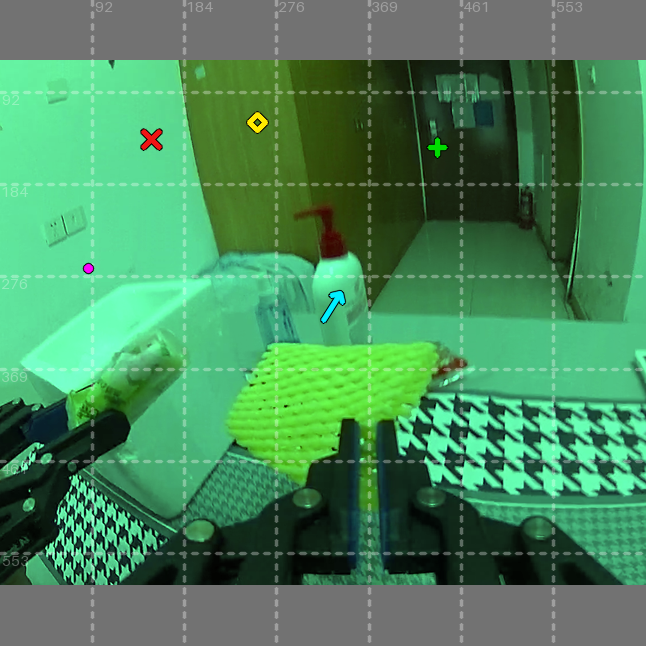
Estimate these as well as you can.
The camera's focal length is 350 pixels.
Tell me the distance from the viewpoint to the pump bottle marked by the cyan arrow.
Around 1 foot.

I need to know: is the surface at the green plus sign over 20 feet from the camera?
No.

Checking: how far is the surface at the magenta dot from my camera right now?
Around 4 feet.

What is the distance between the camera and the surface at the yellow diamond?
Around 4 feet.

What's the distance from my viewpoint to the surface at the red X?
Around 4 feet.

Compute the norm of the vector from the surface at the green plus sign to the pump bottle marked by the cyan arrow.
Around 12 feet.

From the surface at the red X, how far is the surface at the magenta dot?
Around 2 feet.

